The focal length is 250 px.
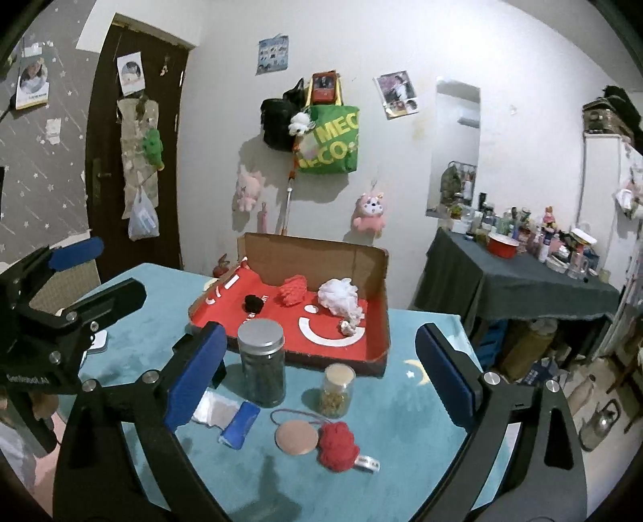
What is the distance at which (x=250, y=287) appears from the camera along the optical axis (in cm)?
58.8

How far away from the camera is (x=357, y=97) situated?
119.1 cm

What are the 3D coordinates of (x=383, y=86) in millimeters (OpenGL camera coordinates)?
(362, 961, -1138)

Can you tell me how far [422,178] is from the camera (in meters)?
1.28

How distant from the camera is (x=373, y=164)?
4.301 feet

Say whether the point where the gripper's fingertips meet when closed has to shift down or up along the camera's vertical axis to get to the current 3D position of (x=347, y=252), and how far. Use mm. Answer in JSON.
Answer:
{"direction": "up", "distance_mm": 45}

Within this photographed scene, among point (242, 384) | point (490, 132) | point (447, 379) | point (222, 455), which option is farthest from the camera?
point (490, 132)

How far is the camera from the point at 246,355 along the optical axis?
261 millimetres

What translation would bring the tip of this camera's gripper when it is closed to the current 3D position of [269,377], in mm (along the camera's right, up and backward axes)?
(-62, -113, -148)

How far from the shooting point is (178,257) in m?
1.75

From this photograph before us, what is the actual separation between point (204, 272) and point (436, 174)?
1.76 m

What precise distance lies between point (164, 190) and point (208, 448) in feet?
5.64

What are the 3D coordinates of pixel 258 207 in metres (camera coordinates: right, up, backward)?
(-0.388, 0.309, -1.535)

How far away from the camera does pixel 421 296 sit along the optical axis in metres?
1.45

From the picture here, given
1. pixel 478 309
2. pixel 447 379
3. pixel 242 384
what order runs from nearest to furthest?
pixel 447 379 < pixel 242 384 < pixel 478 309

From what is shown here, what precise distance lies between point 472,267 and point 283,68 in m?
1.49

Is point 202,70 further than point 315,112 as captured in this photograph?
Yes

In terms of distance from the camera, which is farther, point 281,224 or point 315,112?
point 281,224

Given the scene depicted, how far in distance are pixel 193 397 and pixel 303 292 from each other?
19.26 inches

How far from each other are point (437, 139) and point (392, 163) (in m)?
0.31

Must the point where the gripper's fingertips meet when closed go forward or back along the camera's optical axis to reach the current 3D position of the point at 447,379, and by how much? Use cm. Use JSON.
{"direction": "back", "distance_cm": 5.4}

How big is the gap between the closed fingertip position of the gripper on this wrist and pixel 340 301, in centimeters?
39.0

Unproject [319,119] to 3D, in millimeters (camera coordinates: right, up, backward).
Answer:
(2, 682, -1102)

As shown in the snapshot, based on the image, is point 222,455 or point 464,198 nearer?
point 222,455

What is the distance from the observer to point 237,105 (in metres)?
1.32

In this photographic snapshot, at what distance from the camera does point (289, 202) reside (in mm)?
1475

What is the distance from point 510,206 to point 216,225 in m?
1.98
